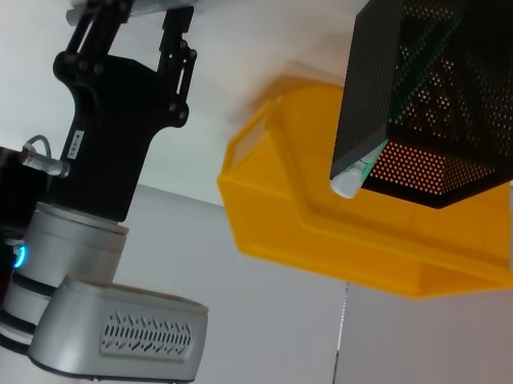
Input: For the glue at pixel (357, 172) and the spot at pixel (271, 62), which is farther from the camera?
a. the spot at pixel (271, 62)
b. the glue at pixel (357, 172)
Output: a
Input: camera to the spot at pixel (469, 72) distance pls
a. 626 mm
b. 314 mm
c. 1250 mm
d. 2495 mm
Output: b
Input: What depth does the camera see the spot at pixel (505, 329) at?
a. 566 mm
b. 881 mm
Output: a
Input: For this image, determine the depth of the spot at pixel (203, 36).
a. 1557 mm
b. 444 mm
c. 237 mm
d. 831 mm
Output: b
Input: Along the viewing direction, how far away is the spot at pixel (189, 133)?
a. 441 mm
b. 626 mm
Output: b
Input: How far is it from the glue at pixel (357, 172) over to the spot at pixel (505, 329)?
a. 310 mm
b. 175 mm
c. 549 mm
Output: a
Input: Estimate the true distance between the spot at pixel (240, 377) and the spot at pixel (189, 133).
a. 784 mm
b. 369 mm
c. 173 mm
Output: b
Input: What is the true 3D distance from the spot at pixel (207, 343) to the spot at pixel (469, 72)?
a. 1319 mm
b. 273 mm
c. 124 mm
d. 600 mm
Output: d
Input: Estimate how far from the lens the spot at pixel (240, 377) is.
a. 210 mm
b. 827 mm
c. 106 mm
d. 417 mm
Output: b
